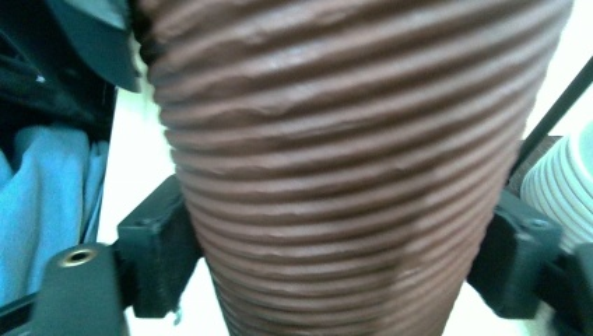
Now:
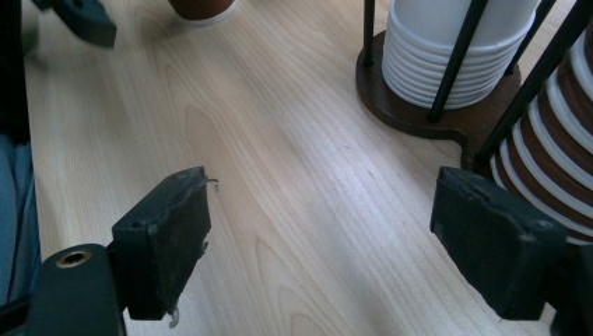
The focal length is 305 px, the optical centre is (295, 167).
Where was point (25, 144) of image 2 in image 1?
[101, 154]
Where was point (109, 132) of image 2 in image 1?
hidden
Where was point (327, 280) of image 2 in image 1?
out of view
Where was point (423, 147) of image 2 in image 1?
hidden
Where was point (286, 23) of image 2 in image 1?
hidden
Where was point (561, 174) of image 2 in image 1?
out of view
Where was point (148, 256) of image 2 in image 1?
on the gripper
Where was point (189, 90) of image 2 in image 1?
hidden
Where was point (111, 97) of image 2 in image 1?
hidden
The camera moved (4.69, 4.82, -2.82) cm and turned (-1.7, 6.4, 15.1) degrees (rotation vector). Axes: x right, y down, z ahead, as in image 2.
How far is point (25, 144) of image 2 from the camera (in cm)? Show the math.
Match in image 1: (101, 154)
Lens distortion: small
Corrected for the turn = (101, 154) rotated by (1.7, -6.4, -15.1) degrees = (52, 204)
Disparity in y = 204 − 144 = 60 px
Pixels from centre = 204 − 167 = 37 px
Depth = (focal length × move down − pixels from centre × move ahead) / disparity = (305 × 4.82 − 37 × (-2.82)) / 60 = (1470.1 − (-104.34)) / 60 = 1574.44 / 60 = 26.2 cm
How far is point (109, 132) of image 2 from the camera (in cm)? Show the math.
Match in image 1: hidden, so can't triangulate
Estimated depth ≈ 24.1 cm
